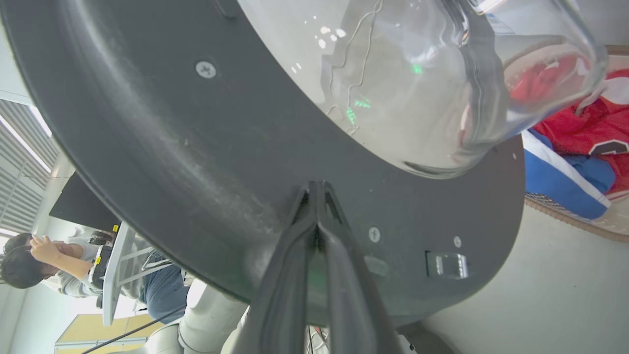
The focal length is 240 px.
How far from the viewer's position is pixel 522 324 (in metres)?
0.45

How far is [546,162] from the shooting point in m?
0.38

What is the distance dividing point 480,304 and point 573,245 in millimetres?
216

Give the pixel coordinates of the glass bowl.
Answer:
(393, 74)

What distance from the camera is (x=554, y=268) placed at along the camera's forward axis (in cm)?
42.2

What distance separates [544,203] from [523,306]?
0.800 ft

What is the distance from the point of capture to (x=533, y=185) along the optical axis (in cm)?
38.7

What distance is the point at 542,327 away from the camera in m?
0.42

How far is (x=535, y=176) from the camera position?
0.39 m

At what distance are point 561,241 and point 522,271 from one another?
90 millimetres

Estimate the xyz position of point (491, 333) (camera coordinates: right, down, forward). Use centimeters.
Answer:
(37.7, 33.7, 49.0)

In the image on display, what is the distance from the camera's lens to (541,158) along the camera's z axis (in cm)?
38.3

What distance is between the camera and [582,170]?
0.37 metres

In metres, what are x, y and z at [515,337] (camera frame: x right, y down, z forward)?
(0.397, 0.321, 0.450)
